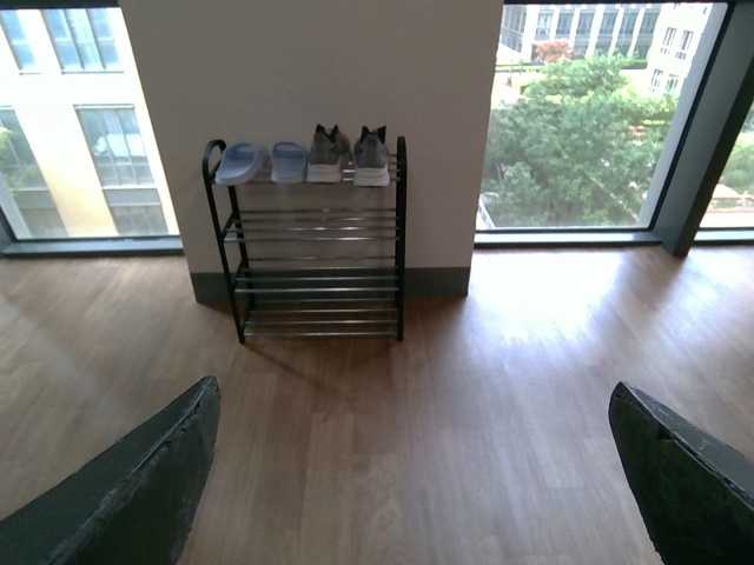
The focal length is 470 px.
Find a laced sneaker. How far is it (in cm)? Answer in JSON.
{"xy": [328, 155], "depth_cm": 119.5}
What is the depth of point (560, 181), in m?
1.829
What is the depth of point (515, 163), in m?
1.784
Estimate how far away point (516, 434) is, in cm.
105.9
